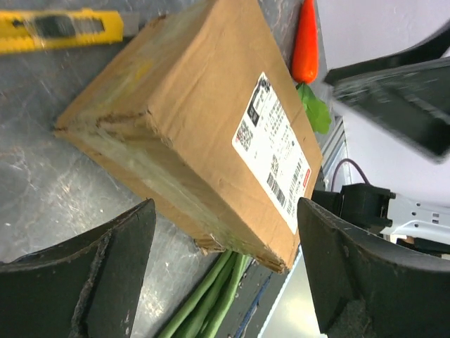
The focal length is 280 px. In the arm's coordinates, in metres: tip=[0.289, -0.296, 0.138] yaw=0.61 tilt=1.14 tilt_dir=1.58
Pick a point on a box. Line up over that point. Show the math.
Box: pixel (193, 117)
Spot straight below the gripper: (106, 192)
Offset right in the image ≈ -0.010 m, ignoring height (the point only appears right of the landing spot because of the viewpoint)
Offset up in the image ≈ 0.047 m
Image right, in the arm's axes = (cos(yaw), sin(yaw)) = (cos(0.61), sin(0.61)) = (0.820, 0.573)
Image up, in the arm's axes = (-sin(yaw), cos(yaw)) = (-0.573, 0.820)
Move = offset right * image right + offset up * image up = -0.010 * (0.820, 0.573) + 0.047 * (-0.573, 0.820) = (-0.035, 0.033) m
Target = tip + move = (0.289, -0.296) + (-0.035, 0.033) = (0.254, -0.263) m
Length of the move = sqrt((-0.035)^2 + 0.033^2) = 0.048 m
Lined up to begin with (within 0.02 m)? 0.048 >= 0.02, so no
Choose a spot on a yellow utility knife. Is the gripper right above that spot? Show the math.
Yellow utility knife: pixel (27, 31)
Spot straight below the gripper: (106, 192)
Offset right in the image ≈ -0.058 m
Offset up in the image ≈ 0.110 m
Image right, in the arm's axes = (cos(yaw), sin(yaw)) = (cos(0.61), sin(0.61)) = (0.820, 0.573)
Image up, in the arm's axes = (-sin(yaw), cos(yaw)) = (-0.573, 0.820)
Move = offset right * image right + offset up * image up = -0.058 * (0.820, 0.573) + 0.110 * (-0.573, 0.820) = (-0.111, 0.057) m
Target = tip + move = (0.289, -0.296) + (-0.111, 0.057) = (0.178, -0.239) m
Length of the move = sqrt((-0.111)^2 + 0.057^2) = 0.125 m
Lined up (within 0.02 m)? 0.125 >= 0.02, so no
